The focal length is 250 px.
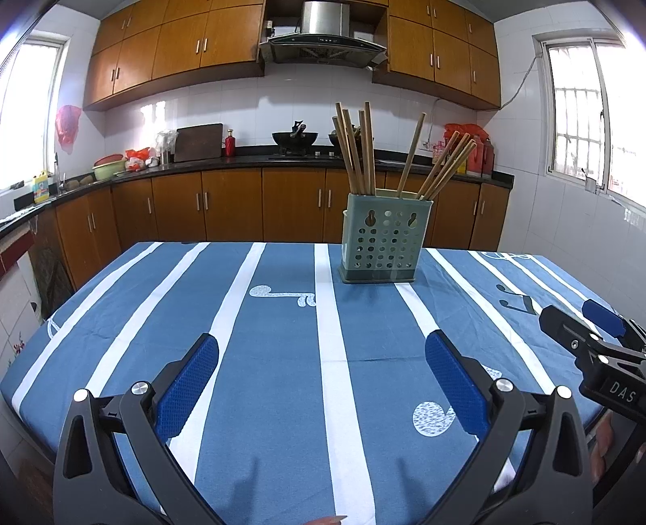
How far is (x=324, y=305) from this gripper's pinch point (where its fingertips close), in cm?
21.3

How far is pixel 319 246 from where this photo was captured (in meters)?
0.528

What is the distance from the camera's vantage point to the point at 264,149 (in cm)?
180.1

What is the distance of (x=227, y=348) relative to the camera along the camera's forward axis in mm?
251

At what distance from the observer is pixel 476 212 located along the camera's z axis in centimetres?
162.9

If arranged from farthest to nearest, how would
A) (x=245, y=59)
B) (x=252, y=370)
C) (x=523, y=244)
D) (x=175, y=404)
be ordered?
1. (x=523, y=244)
2. (x=245, y=59)
3. (x=252, y=370)
4. (x=175, y=404)

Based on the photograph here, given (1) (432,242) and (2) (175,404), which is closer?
(2) (175,404)

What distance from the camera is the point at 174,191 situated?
1.324 m

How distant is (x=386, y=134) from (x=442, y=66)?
80.3 centimetres

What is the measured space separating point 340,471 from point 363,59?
84.09 inches

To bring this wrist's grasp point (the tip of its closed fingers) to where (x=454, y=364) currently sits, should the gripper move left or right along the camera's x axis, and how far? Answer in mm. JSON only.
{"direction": "right", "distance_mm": 50}

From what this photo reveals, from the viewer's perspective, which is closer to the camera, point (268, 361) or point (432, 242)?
point (268, 361)

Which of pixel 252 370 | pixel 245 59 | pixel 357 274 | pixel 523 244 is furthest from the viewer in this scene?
pixel 523 244

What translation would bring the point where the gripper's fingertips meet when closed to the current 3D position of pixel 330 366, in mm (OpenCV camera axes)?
(8, 72, 110)

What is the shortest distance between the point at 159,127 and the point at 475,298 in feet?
7.851

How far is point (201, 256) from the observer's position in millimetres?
454

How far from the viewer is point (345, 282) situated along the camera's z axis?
39.9 centimetres

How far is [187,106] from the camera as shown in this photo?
61.06 inches

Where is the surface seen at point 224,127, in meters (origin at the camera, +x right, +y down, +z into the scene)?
(-0.784, -1.083, 1.686)

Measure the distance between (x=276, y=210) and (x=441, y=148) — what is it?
1.541 meters

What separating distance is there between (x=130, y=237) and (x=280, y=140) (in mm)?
1272

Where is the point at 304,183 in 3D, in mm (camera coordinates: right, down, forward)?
(-104, -468, 1426)

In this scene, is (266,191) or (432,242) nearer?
(266,191)

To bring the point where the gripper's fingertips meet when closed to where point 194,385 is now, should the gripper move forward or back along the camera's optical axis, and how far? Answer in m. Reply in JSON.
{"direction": "back", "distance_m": 0.049}

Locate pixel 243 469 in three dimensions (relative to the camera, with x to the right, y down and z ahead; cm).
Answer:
(-5.9, 15.6, 13.1)

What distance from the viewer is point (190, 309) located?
307mm

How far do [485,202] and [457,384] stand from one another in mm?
2011
